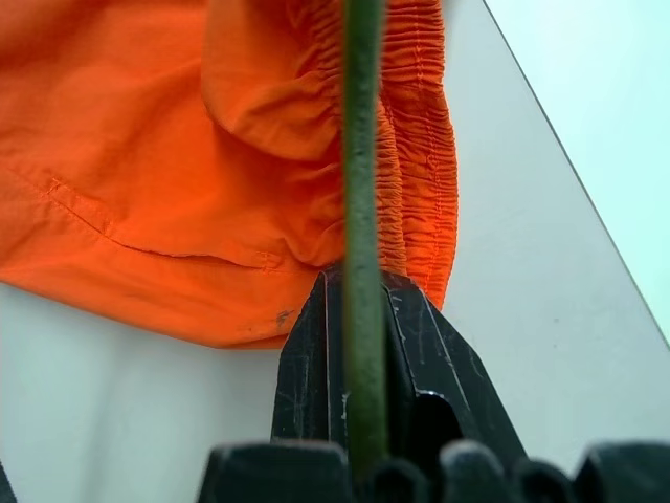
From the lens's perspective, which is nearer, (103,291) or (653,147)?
(103,291)

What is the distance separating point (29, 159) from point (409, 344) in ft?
0.585

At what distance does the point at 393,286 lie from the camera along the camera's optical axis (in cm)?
7.4

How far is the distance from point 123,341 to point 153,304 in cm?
4.7

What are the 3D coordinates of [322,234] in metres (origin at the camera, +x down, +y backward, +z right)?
(-0.004, -0.115, -0.003)

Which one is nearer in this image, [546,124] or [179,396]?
[179,396]

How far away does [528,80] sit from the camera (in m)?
0.294

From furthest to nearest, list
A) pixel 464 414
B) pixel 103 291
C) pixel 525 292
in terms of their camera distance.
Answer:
1. pixel 525 292
2. pixel 103 291
3. pixel 464 414

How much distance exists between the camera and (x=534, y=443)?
0.245 meters

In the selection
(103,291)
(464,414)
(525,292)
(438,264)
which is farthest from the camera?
(525,292)

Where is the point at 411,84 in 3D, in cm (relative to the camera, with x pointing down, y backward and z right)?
(-3.9, -9.9, 1.9)

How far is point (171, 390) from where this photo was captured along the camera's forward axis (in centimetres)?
18.7

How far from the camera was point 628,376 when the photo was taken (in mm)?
271

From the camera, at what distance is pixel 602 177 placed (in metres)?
0.295

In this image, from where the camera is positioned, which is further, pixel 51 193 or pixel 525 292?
pixel 525 292

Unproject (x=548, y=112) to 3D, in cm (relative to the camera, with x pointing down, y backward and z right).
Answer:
(-9.7, -29.3, 15.1)

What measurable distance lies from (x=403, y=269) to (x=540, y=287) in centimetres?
20.2

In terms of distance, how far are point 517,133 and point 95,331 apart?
0.907ft

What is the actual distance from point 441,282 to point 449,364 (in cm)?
5.0

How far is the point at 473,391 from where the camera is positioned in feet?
0.199

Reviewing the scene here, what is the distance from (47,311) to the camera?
0.183 m

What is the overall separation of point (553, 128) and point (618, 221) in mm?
80

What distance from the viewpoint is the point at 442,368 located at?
62mm
